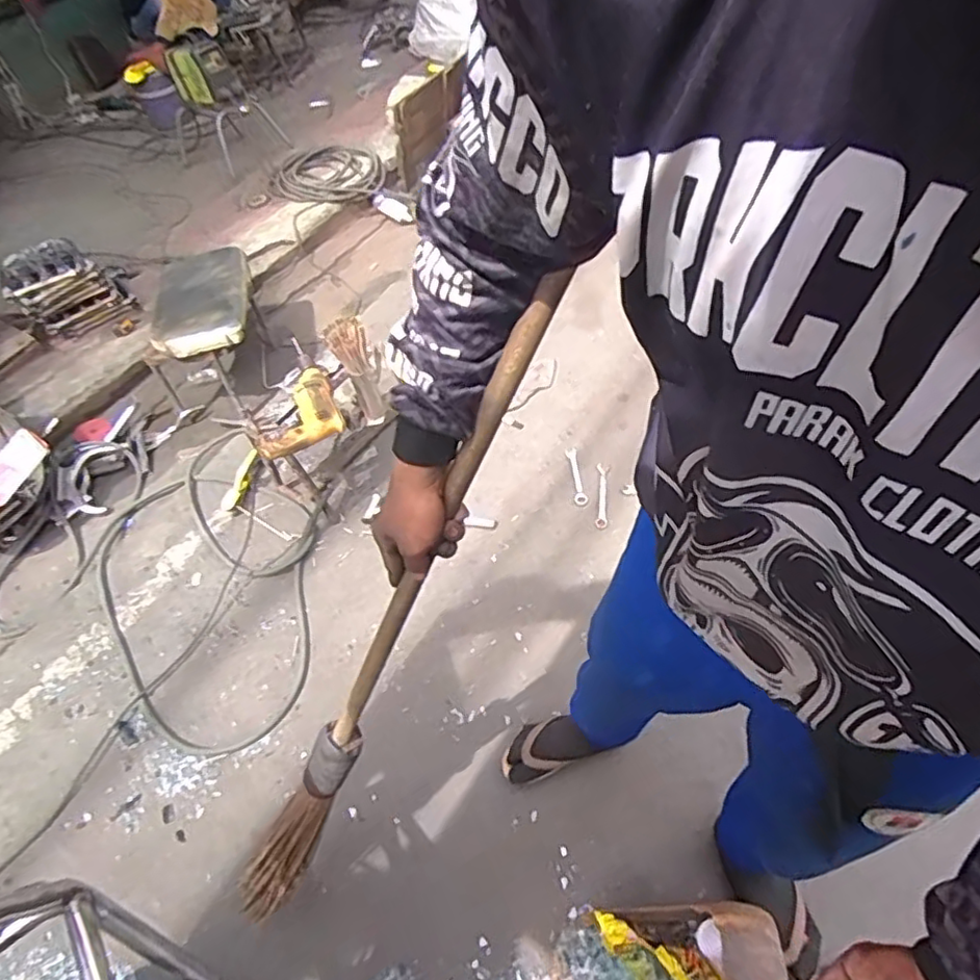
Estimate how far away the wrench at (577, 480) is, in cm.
162.6
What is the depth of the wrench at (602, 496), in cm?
157.4
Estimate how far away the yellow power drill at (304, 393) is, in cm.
148.4
